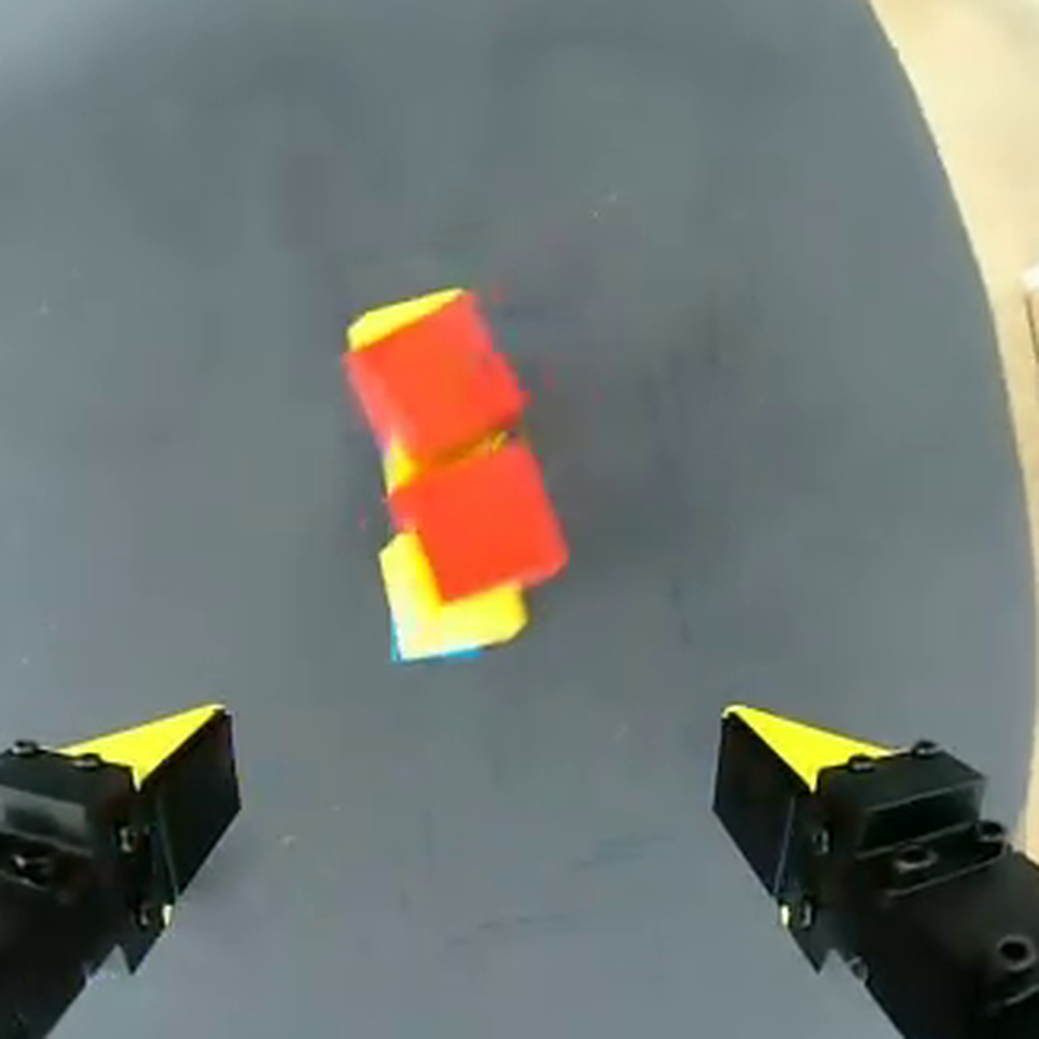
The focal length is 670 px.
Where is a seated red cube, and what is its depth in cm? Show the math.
Position in the image: (484, 519)
Opposite edges: (424, 547), (547, 504)
Size in the image = √((547 - 424)² + (547 - 504)²) = 130 px
Real size ≈ 2.8 cm
Depth = focal length × real size / size in the image = 670 × 2.8 / 130 = 14.4 cm
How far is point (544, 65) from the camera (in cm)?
29.5
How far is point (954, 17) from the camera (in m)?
1.288
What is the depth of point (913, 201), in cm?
30.3
